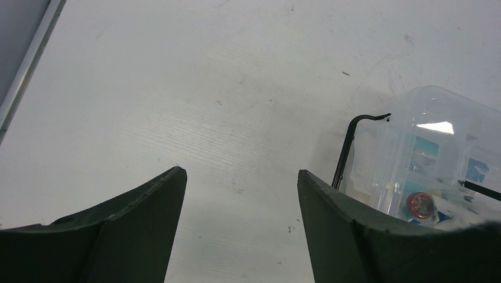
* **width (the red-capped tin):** 0.025 m
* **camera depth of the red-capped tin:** 0.246 m
